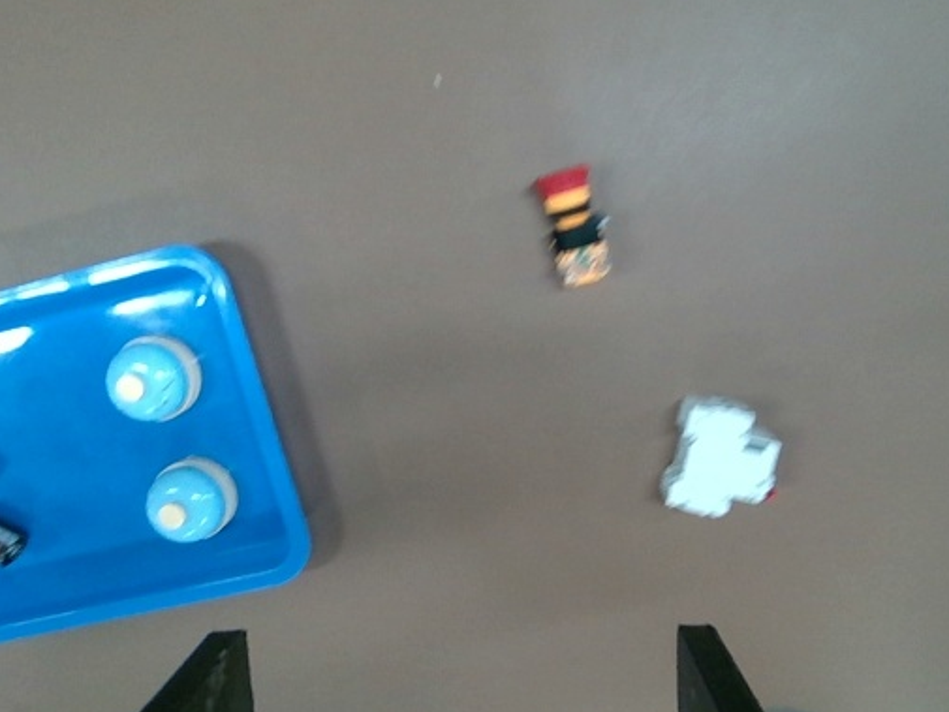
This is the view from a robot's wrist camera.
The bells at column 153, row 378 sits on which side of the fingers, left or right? left
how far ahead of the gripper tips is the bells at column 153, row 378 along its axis approx. 0.362 metres
